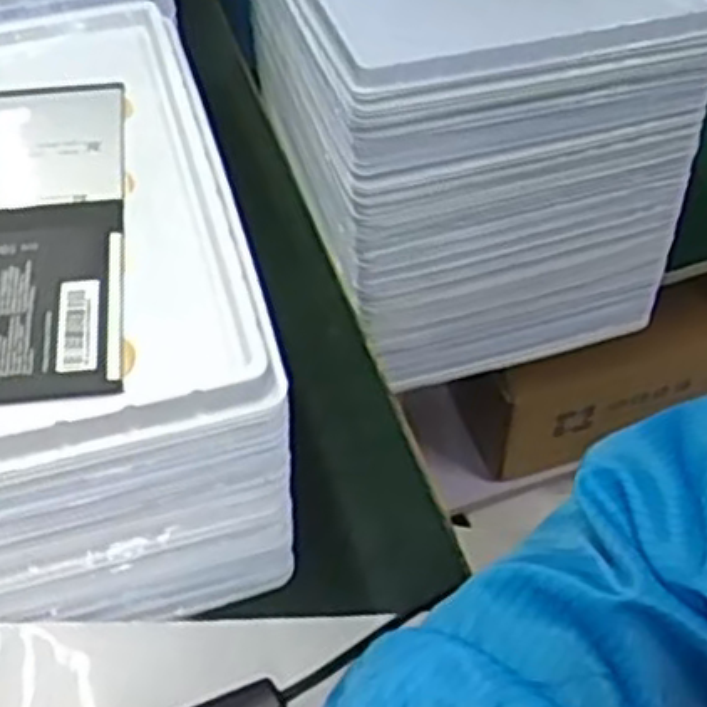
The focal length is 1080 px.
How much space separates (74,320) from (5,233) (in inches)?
2.28

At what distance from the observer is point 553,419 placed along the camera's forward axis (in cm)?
118.4

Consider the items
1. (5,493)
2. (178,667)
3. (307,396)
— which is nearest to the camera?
(5,493)

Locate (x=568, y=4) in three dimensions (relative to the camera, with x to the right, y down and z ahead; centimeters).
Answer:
(14.5, -23.5, 71.5)

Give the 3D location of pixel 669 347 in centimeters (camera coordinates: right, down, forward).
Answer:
(34.0, -0.7, 117.4)

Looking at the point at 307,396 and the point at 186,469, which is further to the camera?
the point at 307,396

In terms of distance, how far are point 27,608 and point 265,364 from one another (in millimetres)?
155

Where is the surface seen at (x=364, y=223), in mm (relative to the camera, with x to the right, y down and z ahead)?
(7, -84, 698)

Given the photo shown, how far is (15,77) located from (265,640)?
282 mm

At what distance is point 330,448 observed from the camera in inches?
21.82

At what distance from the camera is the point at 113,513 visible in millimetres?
426

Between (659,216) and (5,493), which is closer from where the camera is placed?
(5,493)

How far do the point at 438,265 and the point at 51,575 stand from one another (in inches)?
14.98

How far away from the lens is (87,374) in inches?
15.61

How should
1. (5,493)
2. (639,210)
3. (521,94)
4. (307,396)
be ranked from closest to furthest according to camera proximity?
(5,493)
(307,396)
(521,94)
(639,210)

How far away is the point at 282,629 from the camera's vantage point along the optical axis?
48.9cm

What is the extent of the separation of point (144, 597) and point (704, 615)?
9.00 inches

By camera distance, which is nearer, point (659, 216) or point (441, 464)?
point (659, 216)

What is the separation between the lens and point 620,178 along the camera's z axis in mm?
737

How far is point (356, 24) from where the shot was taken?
25.95 inches

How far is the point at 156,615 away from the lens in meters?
0.481

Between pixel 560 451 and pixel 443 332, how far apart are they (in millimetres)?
458

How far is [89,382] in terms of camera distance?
397mm
